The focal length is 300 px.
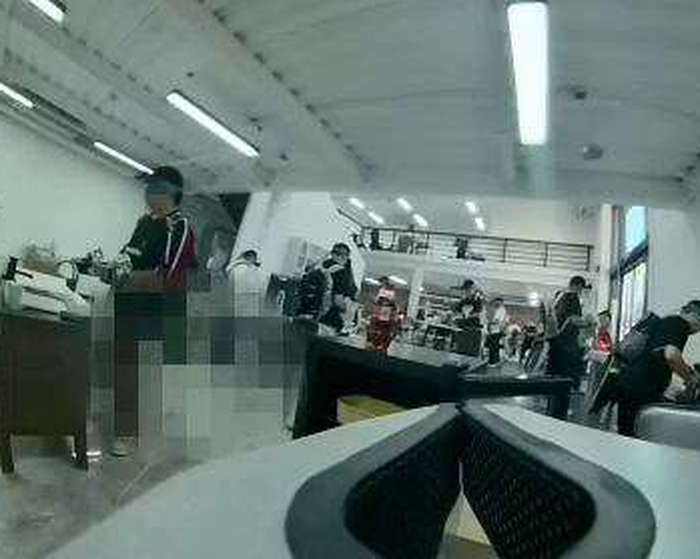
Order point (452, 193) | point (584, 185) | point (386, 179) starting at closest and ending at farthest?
1. point (584, 185)
2. point (452, 193)
3. point (386, 179)

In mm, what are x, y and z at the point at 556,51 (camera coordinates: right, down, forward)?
(1182, -1442, 1268)

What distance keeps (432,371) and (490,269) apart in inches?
184.45

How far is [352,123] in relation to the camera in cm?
289.7

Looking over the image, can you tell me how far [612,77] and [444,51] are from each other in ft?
3.884

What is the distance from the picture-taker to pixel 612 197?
2.221 meters

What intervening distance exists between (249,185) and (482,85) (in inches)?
158.58

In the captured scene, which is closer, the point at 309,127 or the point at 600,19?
the point at 600,19

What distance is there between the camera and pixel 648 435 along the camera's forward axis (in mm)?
95

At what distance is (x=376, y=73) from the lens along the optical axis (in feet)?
6.819

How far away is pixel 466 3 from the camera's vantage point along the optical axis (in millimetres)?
1222

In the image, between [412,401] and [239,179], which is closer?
[412,401]

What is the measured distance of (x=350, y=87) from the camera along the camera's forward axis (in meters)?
2.337

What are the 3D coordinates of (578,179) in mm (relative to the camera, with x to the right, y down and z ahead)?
(2305, -1043, 2412)

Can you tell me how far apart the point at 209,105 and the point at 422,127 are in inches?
95.32

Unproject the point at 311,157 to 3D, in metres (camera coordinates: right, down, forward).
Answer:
(-0.553, -1.593, 3.925)

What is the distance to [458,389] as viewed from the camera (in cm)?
49.9

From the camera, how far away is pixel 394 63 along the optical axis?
1.917 meters

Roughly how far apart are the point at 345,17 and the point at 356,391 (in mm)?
2155

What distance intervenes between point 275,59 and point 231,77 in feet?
2.125

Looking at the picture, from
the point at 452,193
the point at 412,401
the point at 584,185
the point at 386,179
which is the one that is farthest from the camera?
the point at 386,179

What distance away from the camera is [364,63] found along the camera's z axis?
2.010 meters

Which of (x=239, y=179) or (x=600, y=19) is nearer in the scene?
(x=600, y=19)
